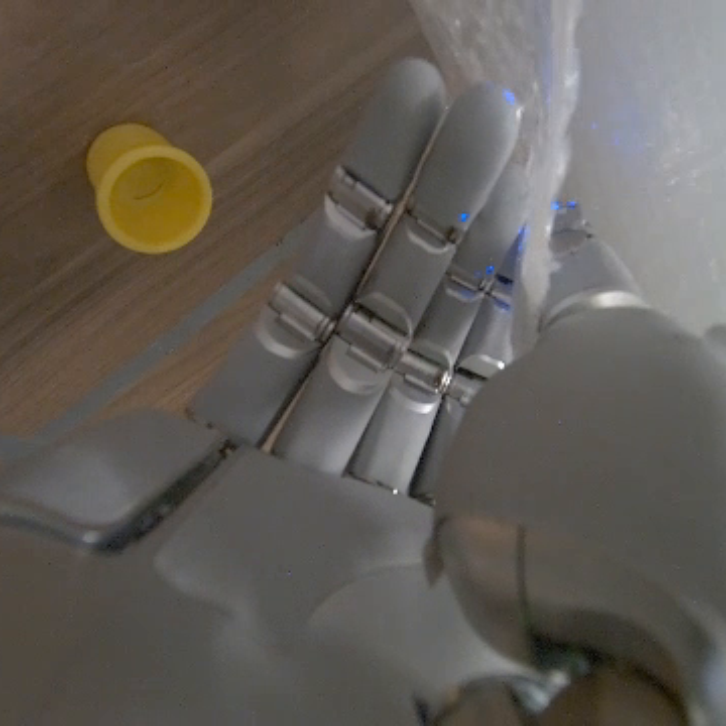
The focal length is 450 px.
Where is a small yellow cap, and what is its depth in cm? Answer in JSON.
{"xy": [150, 180], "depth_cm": 25.0}
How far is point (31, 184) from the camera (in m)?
0.220
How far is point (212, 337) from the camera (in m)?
0.371
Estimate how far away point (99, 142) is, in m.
0.219
